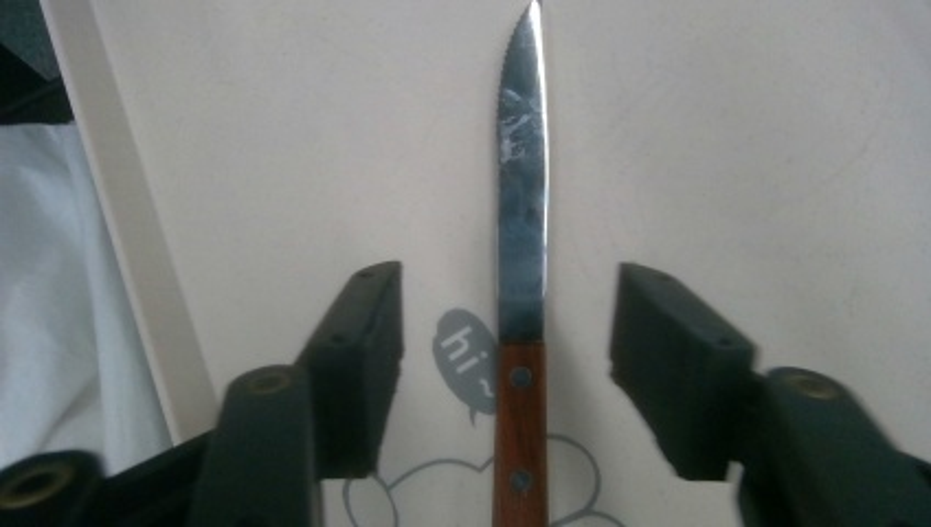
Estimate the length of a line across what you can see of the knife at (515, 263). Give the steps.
True span ≈ 1.3 cm
Edge pixels: (499, 263), (545, 263)
Span in pixels = 545 - 499 = 46 px
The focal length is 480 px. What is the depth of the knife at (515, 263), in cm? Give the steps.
Distance from the camera = focal length · true span / span in pixels = 480 · 1.3 / 46 = 13.6 cm
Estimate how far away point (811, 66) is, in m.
0.146
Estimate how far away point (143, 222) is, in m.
0.151
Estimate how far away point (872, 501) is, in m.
0.049
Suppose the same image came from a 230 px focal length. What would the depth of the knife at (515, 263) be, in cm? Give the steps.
Distance from the camera = focal length · true span / span in pixels = 230 · 1.3 / 46 = 6.5 cm
